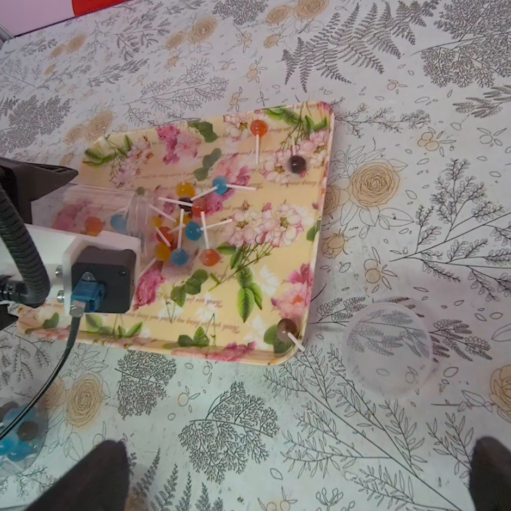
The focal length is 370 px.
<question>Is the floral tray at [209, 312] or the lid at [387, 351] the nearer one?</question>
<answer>The lid.</answer>
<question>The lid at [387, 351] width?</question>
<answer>I'd put it at 5.6 cm.</answer>
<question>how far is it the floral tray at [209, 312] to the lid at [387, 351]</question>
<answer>It's about 14.0 cm.</answer>
